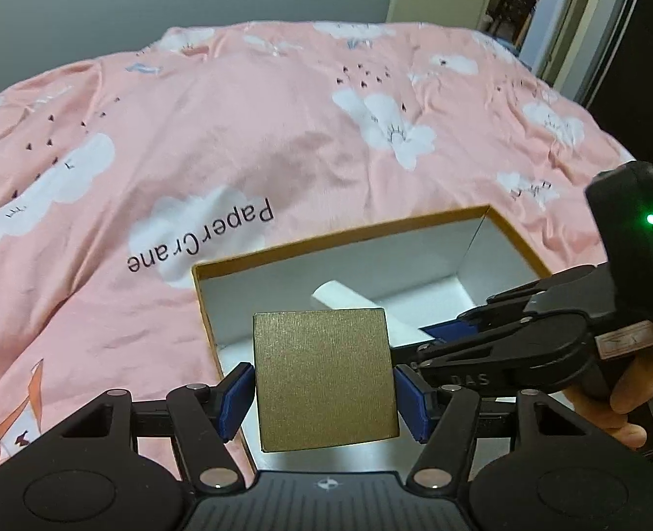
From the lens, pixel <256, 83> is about 17.0 in away.
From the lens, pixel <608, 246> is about 4.2 in away.
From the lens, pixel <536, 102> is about 28.3 in away.
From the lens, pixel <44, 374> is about 9.9 in away.
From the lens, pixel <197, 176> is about 14.9 in away.
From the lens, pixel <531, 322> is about 5.8 in away.
